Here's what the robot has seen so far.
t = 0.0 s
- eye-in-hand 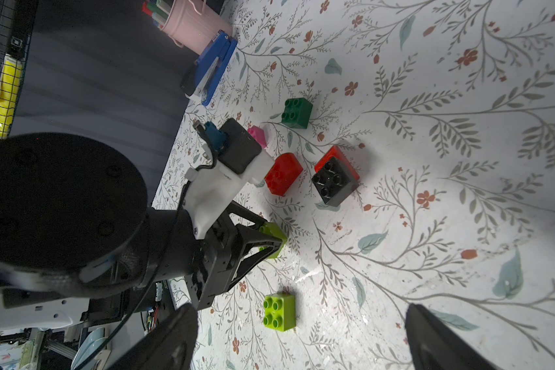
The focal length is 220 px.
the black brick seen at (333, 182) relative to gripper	Right 3cm, then up 1cm, then forward 12cm
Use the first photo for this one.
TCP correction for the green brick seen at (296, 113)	Left 1cm, then up 5cm
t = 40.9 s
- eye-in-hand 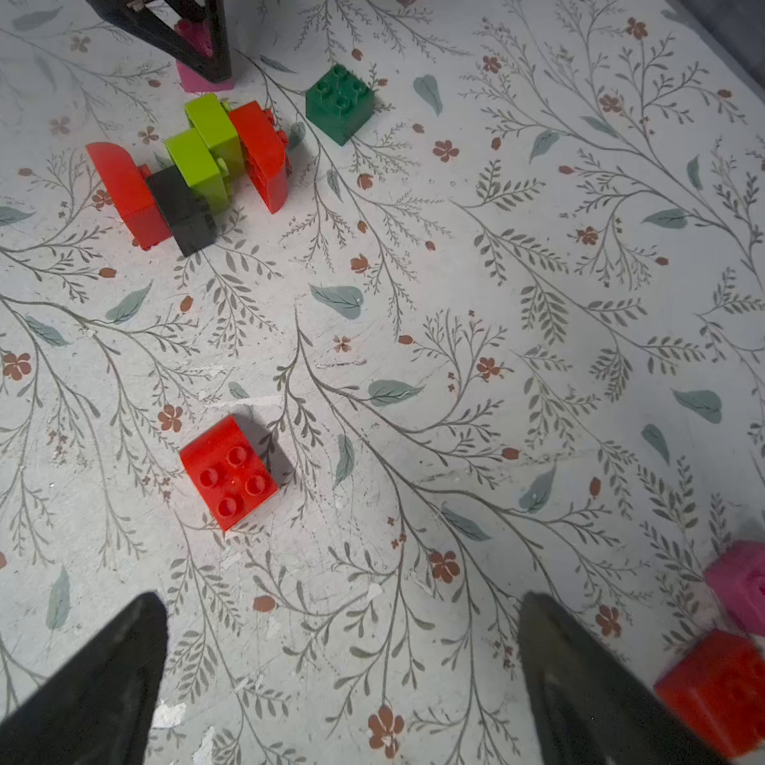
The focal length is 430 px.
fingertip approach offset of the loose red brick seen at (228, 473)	11cm
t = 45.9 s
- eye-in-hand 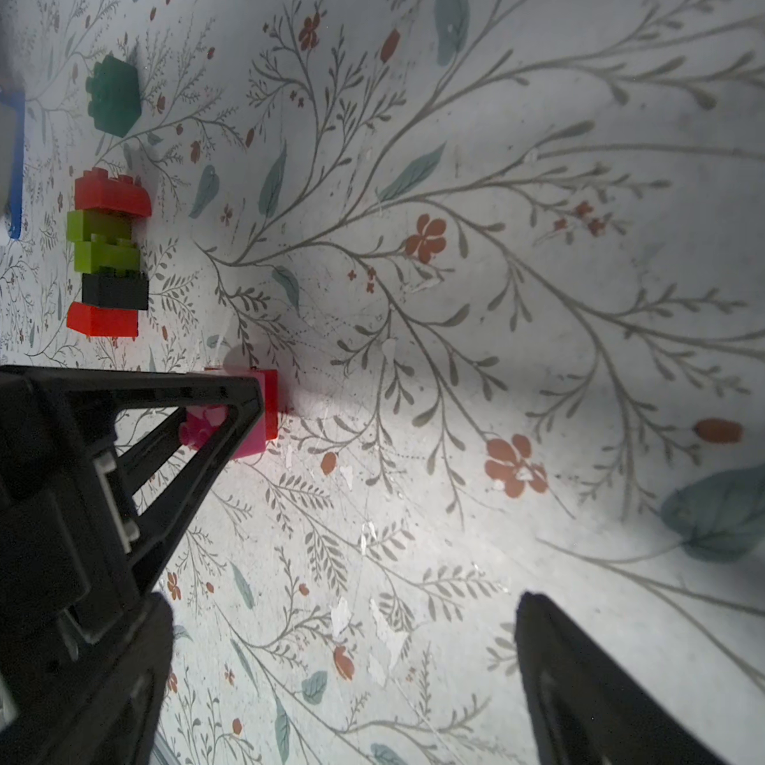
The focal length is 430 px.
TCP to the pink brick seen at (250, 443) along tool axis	9cm
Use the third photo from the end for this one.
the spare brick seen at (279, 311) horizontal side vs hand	Left
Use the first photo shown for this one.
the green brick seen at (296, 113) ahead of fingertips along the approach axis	23cm
